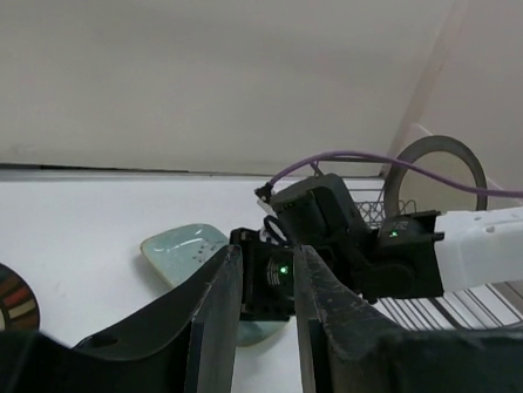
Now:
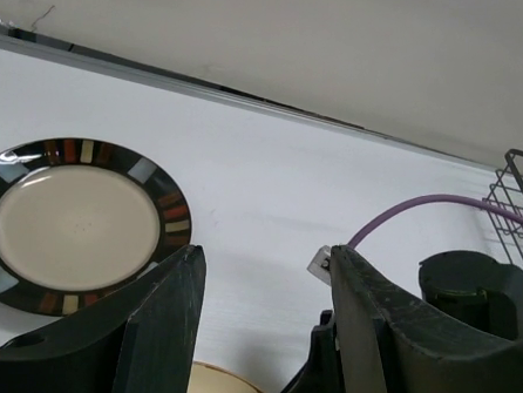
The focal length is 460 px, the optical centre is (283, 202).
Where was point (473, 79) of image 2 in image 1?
[269, 107]
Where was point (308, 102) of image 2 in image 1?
[130, 160]
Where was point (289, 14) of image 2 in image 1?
[86, 85]
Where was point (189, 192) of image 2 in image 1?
[27, 274]
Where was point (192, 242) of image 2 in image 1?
[43, 320]
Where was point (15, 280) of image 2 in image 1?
out of view
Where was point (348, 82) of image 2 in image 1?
[162, 134]
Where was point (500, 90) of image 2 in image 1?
[293, 112]
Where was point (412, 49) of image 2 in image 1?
[209, 94]
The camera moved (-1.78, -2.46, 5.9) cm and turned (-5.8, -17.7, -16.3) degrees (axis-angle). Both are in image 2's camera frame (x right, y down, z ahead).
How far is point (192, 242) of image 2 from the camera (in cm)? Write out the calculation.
In image 1: (43, 320)
Lens distortion: small
Corrected for the turn = (43, 320) rotated by (5.8, 17.7, 16.3) degrees = (190, 218)
Shift in y = 218 − 242 = -24 px
Pixels from centre = 218 − 202 = 16 px
Depth = (focal length × move down − pixels from centre × move ahead) ÷ shift = (460 × (-2.46) − 16 × 5.9) ÷ (-24) = (-1131.6 − 94.4) ÷ (-24) = -1226 ÷ (-24) = 51.1 cm
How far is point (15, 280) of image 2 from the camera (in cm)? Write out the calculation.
In image 1: out of view, so can't triangulate
Depth ≈ 40.1 cm
